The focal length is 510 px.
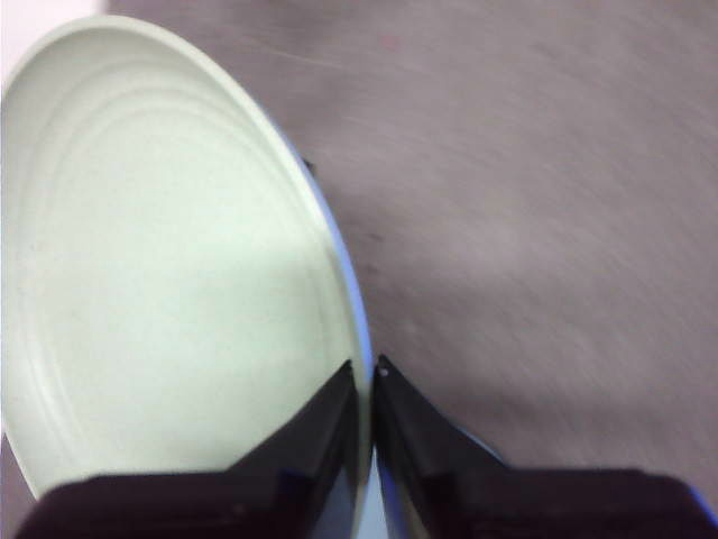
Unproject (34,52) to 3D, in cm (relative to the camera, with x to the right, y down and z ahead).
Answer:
(-10.4, -6.8, 15.8)

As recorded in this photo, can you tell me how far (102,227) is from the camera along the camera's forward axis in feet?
0.622

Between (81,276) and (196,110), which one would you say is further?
(81,276)

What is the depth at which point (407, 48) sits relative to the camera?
38.5 centimetres

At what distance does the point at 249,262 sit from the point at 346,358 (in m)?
0.043

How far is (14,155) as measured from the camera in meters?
0.192

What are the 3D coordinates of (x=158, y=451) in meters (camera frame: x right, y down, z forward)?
(-0.079, 0.069, 0.194)

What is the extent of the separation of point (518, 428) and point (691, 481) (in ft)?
0.266

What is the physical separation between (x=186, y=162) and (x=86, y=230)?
0.206 feet

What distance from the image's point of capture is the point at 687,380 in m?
0.242

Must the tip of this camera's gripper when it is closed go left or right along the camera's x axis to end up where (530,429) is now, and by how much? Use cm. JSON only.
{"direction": "right", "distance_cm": 8.8}

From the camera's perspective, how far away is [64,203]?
0.196 metres

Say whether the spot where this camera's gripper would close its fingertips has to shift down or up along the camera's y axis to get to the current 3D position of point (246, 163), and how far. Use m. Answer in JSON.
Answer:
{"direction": "up", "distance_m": 0.058}

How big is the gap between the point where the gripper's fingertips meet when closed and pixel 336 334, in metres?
0.016

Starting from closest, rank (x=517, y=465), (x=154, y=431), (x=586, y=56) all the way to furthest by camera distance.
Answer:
(x=154, y=431) < (x=517, y=465) < (x=586, y=56)

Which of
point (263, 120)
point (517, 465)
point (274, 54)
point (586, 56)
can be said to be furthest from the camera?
point (274, 54)

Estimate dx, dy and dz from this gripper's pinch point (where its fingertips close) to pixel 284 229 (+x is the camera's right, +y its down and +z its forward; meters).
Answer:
(-0.024, -0.038, 0.013)

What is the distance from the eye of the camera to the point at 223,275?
0.164 m

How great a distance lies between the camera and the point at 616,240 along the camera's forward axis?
0.896ft

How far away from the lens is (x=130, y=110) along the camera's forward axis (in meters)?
0.164

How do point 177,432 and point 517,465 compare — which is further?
point 517,465

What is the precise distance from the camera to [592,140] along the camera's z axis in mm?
291

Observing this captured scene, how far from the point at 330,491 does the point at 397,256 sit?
27.2 cm

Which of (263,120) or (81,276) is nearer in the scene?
(263,120)

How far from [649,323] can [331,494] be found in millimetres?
224

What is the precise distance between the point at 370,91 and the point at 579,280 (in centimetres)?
22.0

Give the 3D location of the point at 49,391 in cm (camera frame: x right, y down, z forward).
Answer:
(-13.6, 5.2, 21.9)
